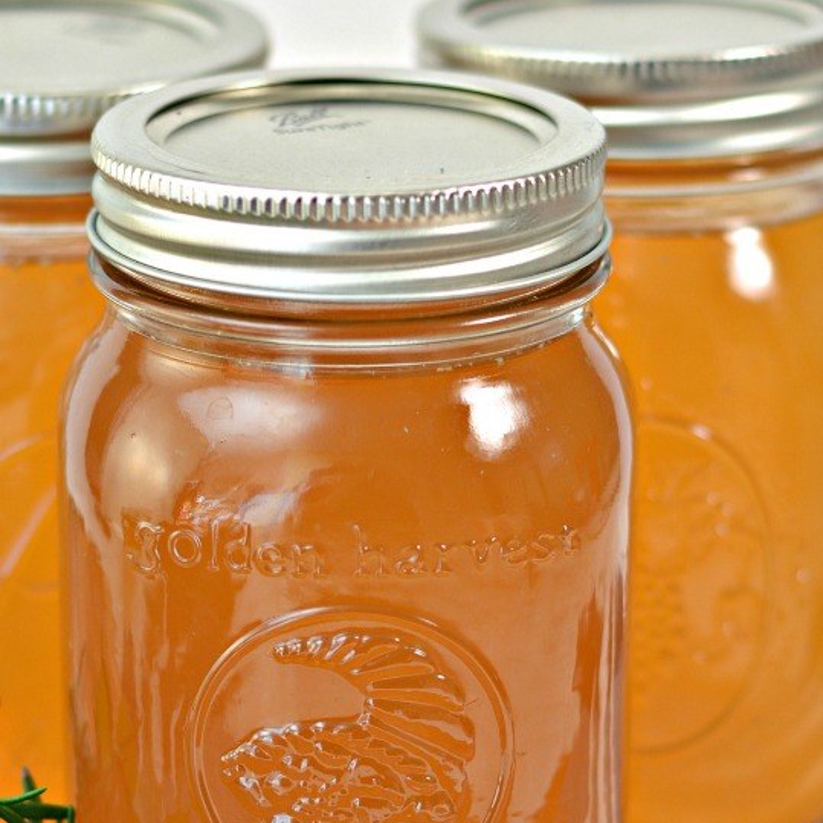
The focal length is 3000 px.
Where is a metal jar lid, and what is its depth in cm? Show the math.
Pixel: (351, 185)
Endpoints: (95, 185), (599, 190)
Apparent size = sqrt((599 - 95)^2 + (190 - 185)^2) = 504 px
True size ≈ 7.0 cm
Distance = focal length * true size / apparent size = 3000 * 7.0 / 504 = 41.7 cm
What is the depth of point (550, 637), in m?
0.426
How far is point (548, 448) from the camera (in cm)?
42.0
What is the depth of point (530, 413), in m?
0.419
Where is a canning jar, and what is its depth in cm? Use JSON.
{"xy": [347, 561], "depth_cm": 41.1}
